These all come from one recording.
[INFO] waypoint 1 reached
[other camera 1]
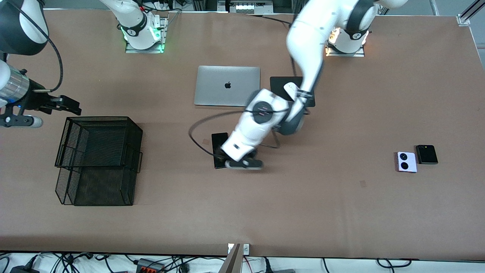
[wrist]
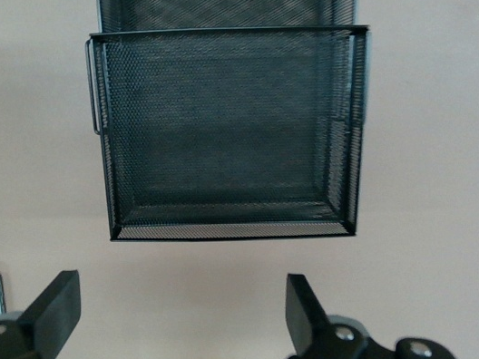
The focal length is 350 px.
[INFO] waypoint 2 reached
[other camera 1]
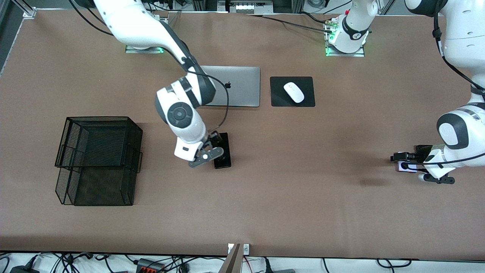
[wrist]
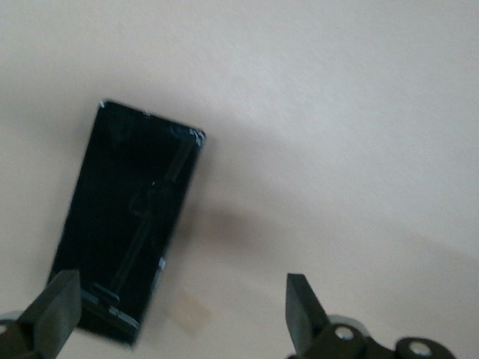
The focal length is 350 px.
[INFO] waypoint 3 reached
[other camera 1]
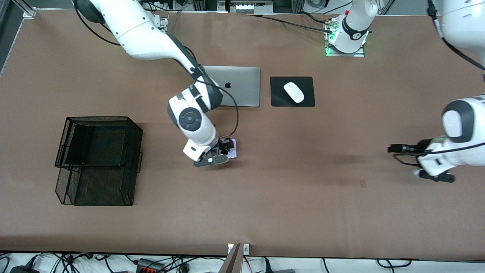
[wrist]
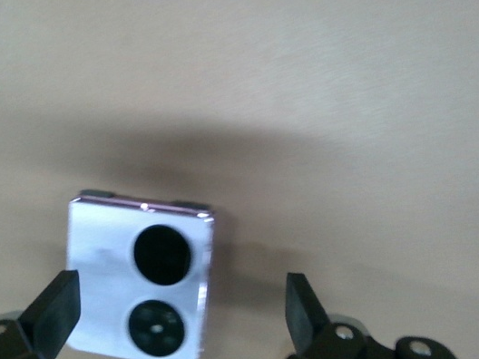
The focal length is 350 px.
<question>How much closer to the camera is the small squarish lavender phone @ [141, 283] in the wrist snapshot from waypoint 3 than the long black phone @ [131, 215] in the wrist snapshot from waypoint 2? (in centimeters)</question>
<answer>4.2 cm</answer>
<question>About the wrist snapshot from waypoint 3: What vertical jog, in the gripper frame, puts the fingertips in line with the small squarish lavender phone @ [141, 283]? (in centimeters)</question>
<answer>down 1.0 cm</answer>
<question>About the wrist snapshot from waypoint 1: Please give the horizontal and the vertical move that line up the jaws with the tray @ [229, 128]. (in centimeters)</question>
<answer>right 4.2 cm, up 5.6 cm</answer>
